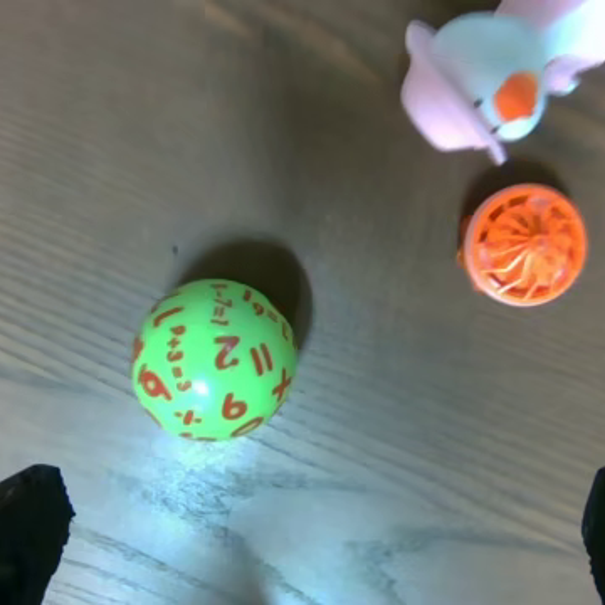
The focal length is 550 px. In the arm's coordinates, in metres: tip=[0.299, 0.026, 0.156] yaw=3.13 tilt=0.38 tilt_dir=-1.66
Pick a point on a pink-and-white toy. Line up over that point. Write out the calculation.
Pink-and-white toy: pixel (505, 57)
Going straight down, the gripper lands at: (302, 348)
Error right in the picture ≈ 0.073 m
Error up in the picture ≈ 0.117 m
Picture right, in the arm's axes = (cos(yaw), sin(yaw)) = (cos(3.13), sin(3.13)) = (-1.000, 0.012)
Picture up, in the arm's axes = (-sin(yaw), cos(yaw)) = (-0.012, -1.000)
Move = error right × picture right + error up × picture up = 0.073 × (-1.000, 0.012) + 0.117 × (-0.012, -1.000) = (-0.074, -0.116) m
Target = tip + move = (0.299, 0.026) + (-0.074, -0.116) = (0.225, -0.090) m
Length of the move = √((-0.074)² + (-0.116)²) = 0.138 m
Lined up already (within 0.02 m)? 0.138 ≥ 0.02, so no
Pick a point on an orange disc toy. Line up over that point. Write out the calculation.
Orange disc toy: pixel (523, 251)
Going straight down, the gripper lands at: (302, 348)
Error right in the picture ≈ 0.092 m
Error up in the picture ≈ 0.047 m
Picture right, in the arm's axes = (cos(yaw), sin(yaw)) = (cos(3.13), sin(3.13)) = (-1.000, 0.012)
Picture up, in the arm's axes = (-sin(yaw), cos(yaw)) = (-0.012, -1.000)
Move = error right × picture right + error up × picture up = 0.092 × (-1.000, 0.012) + 0.047 × (-0.012, -1.000) = (-0.093, -0.046) m
Target = tip + move = (0.299, 0.026) + (-0.093, -0.046) = (0.206, -0.020) m
Length of the move = √((-0.093)² + (-0.046)²) = 0.104 m
Lined up already (within 0.02 m)? 0.104 ≥ 0.02, so no
